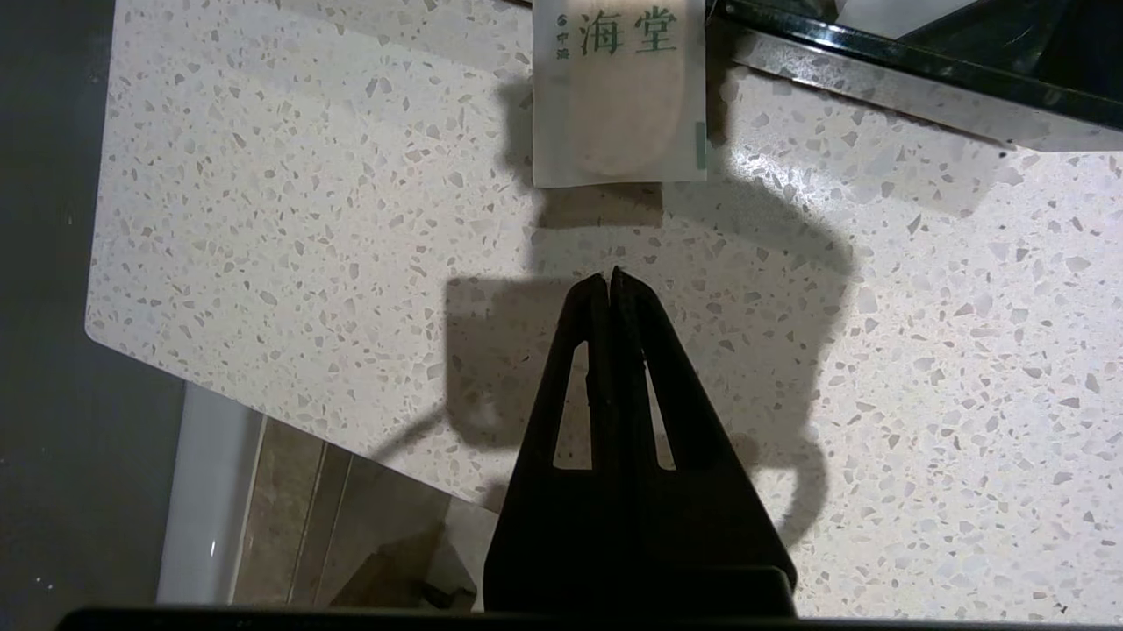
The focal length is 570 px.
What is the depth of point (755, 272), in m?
0.166
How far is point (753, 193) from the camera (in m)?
0.162
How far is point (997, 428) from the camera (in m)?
0.162
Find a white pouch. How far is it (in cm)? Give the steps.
Position in the image: (618, 46)
Endpoints: (534, 93), (704, 92)
Apparent span = √((704 - 534)² + (93 - 92)²) = 170 px
Physical span ≈ 3.6 cm
Depth = focal length · physical span / apparent span = 570 · 3.6 / 170 = 12.1 cm
